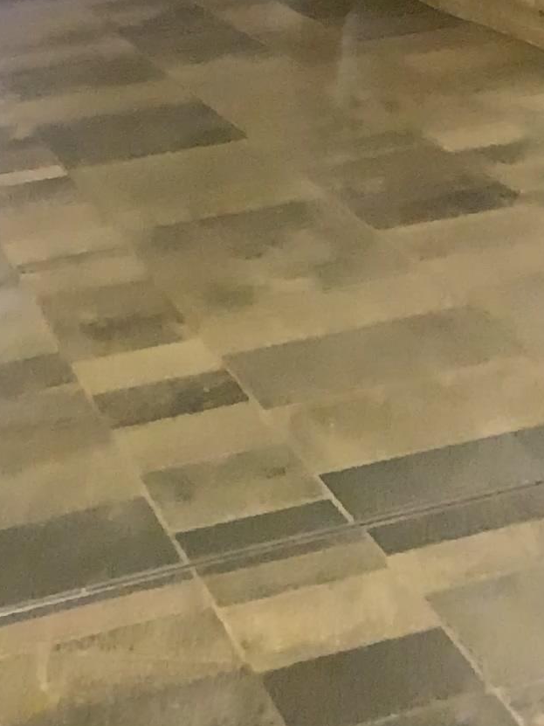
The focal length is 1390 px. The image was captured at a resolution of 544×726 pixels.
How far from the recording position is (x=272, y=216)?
3.66 m

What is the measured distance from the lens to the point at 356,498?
251 cm

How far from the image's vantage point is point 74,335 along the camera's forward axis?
309 cm

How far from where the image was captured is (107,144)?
13.8 feet

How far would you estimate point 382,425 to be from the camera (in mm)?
2720

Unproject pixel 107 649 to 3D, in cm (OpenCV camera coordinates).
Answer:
(-25, 43, 215)

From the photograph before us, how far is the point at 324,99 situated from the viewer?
456 cm

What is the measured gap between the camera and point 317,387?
2857 mm

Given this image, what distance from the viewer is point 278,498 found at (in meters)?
2.51

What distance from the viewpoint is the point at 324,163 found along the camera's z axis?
401cm

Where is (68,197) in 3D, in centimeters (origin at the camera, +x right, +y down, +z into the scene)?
(-56, -46, 383)
